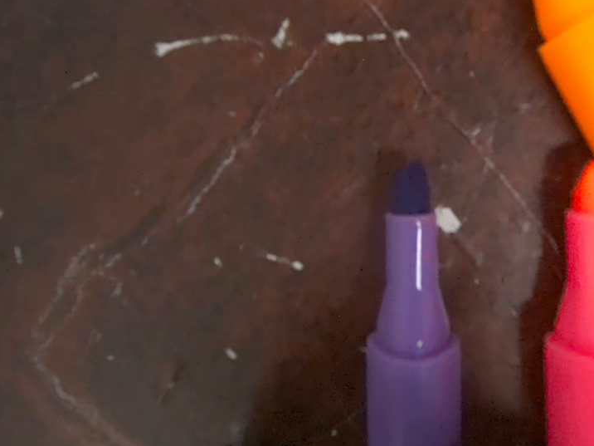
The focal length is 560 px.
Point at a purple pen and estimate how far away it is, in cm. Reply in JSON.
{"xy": [412, 347], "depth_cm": 8.5}
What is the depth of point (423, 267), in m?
0.085
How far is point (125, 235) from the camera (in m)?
0.098
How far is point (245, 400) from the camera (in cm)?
9.9
